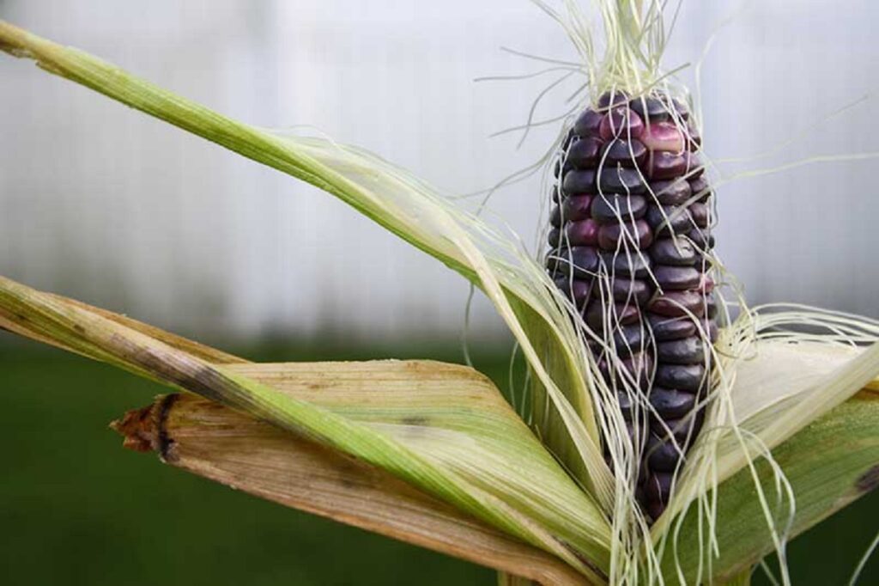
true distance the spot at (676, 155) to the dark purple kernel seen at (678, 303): 30 mm
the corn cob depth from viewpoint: 314 mm
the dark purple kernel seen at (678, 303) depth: 315 mm
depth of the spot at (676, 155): 317 mm
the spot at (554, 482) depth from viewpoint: 308 mm
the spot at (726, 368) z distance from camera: 331 mm
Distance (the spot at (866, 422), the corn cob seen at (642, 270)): 53 mm
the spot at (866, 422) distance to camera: 308 mm
